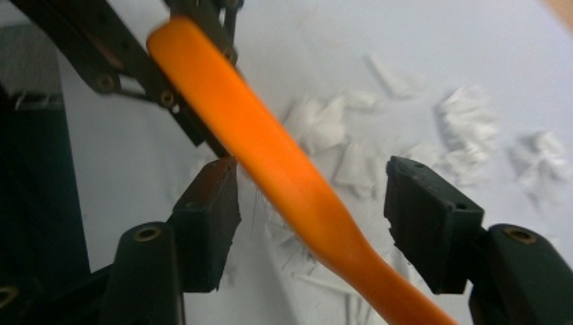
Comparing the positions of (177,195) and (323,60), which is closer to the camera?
(177,195)

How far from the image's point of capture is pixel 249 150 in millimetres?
89

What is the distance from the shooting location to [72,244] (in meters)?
0.18

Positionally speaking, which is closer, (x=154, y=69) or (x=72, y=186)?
(x=154, y=69)

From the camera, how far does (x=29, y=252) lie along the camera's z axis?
180mm

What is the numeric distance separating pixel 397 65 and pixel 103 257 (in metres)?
0.28

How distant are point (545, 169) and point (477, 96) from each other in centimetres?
8.1

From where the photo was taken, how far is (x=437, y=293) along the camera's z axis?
0.07 m

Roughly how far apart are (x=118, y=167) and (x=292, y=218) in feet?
0.52

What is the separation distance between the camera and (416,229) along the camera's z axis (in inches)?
3.25

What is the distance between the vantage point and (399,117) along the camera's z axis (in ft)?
0.81

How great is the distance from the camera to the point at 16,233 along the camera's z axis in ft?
0.60

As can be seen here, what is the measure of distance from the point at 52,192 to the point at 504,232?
0.24 m

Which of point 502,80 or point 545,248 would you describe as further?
point 502,80

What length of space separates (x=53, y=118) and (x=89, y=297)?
0.679 feet

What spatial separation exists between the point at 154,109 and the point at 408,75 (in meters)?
0.22

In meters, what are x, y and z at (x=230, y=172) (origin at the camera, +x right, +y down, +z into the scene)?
(-0.017, 0.003, 0.092)

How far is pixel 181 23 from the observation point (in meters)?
0.11

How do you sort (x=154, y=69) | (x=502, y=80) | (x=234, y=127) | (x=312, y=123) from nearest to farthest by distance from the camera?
1. (x=234, y=127)
2. (x=154, y=69)
3. (x=312, y=123)
4. (x=502, y=80)

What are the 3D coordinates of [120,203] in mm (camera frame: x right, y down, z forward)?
(-107, 27, 189)

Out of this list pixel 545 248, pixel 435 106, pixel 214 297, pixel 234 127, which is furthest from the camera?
pixel 435 106

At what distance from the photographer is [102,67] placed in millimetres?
103

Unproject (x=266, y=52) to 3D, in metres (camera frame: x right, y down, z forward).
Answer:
(-0.016, -0.095, 0.253)
